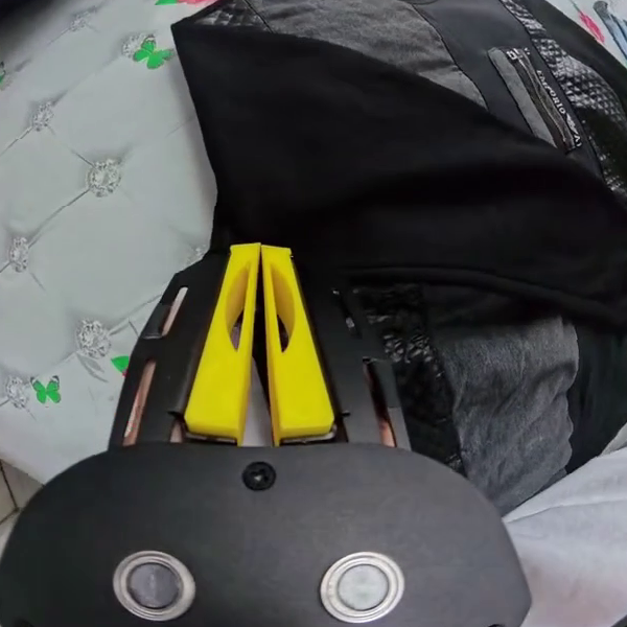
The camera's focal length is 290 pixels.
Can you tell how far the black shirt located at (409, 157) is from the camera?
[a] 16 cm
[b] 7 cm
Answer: [a]
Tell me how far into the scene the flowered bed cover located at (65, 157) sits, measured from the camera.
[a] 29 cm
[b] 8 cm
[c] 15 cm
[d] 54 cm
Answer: [c]
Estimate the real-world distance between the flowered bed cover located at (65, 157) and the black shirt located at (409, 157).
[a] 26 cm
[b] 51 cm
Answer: [a]
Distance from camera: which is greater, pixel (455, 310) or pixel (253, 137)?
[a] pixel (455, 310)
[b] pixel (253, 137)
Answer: [a]
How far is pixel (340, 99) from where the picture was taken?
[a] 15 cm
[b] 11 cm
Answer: [a]
